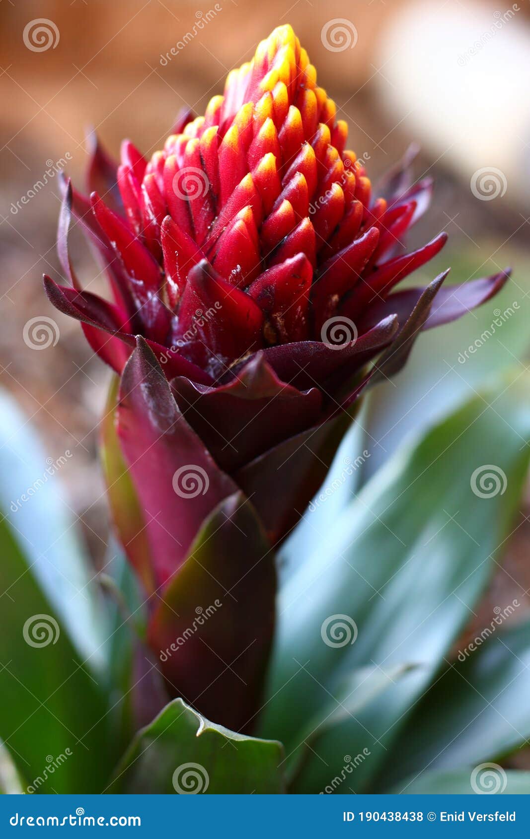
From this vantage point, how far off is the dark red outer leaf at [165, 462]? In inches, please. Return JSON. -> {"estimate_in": 8.7}
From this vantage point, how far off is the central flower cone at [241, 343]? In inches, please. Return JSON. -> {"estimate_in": 8.0}
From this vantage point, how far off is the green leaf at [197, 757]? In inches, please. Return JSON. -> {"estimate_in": 8.9}
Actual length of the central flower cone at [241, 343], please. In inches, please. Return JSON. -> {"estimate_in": 6.0}
